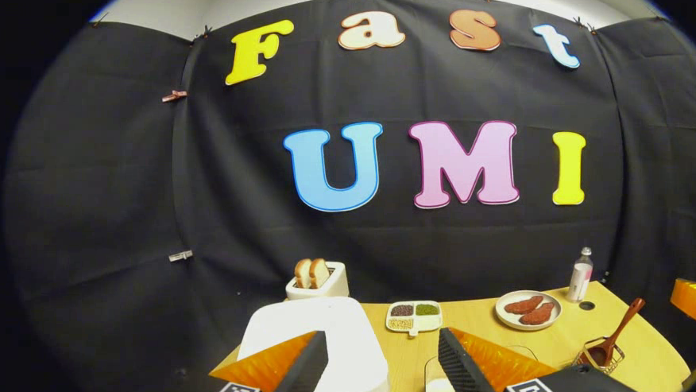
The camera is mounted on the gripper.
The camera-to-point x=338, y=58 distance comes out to 77.9 centimetres.
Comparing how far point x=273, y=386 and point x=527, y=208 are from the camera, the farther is point x=527, y=208.
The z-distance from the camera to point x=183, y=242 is 84.4 centimetres.
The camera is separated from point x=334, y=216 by 82.8 centimetres.
